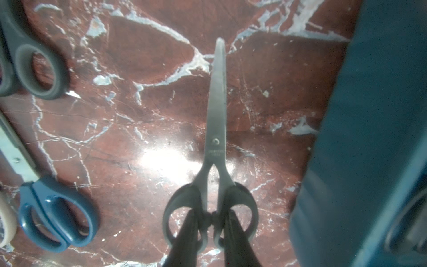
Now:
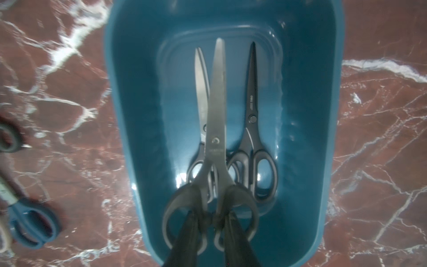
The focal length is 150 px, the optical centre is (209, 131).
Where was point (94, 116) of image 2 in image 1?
[208, 69]
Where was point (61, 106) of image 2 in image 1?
[155, 36]
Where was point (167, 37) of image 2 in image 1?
out of view
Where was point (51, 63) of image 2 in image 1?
out of view
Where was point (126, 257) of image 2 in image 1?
out of view
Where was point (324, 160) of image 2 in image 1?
out of view
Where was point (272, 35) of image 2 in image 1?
out of view
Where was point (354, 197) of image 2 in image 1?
out of view
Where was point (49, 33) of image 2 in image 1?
out of view
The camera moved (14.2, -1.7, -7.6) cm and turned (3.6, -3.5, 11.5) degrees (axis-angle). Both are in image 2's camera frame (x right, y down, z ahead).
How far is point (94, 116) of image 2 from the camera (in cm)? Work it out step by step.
Same point in image 1: (208, 69)
Lens distortion: small, but non-square pixels can throw off triangulation
Depth by eye: about 18.6 cm
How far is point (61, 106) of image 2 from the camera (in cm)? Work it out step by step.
Same point in image 1: (155, 36)
Lens distortion: small, but non-square pixels can throw off triangulation
Depth by eye: about 18.4 cm
